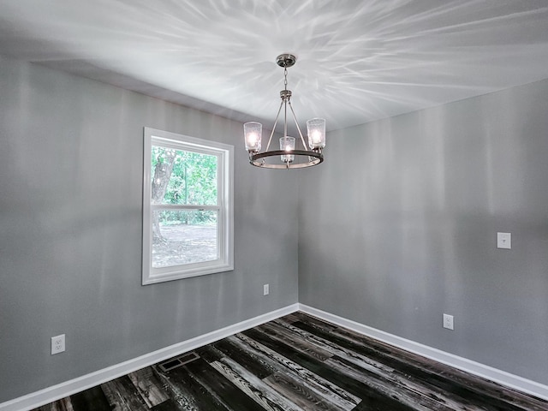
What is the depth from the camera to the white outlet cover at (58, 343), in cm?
208.2
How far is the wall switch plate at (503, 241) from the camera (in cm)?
231.4
